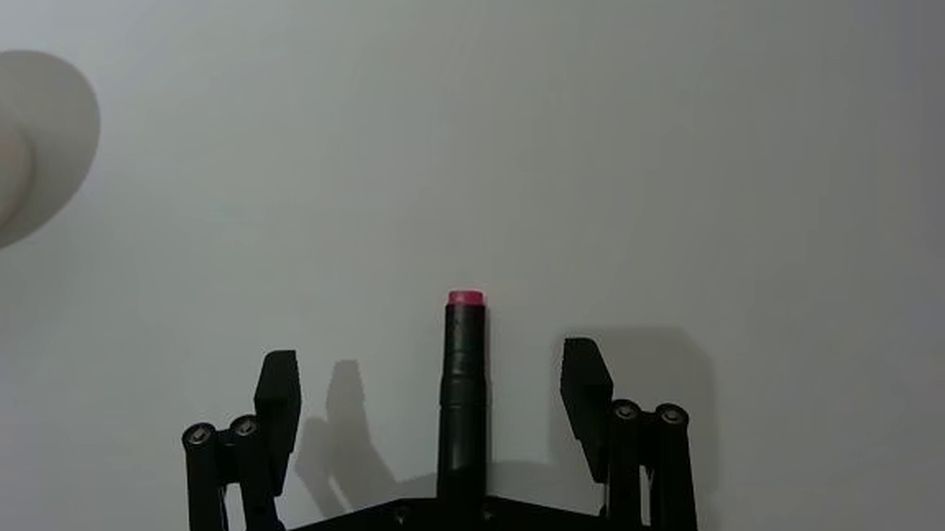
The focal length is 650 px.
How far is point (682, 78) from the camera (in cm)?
26.5
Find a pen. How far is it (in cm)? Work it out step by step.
Pixel: (462, 390)
Opposite edges: (439, 404), (488, 404)
Size in pixels = 488 - 439 = 49 px
Physical size ≈ 1.6 cm
Distance from the camera = focal length * physical size / size in pixels = 650 * 1.6 / 49 = 21.2 cm
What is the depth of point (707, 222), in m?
0.24
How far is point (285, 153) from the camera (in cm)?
26.0
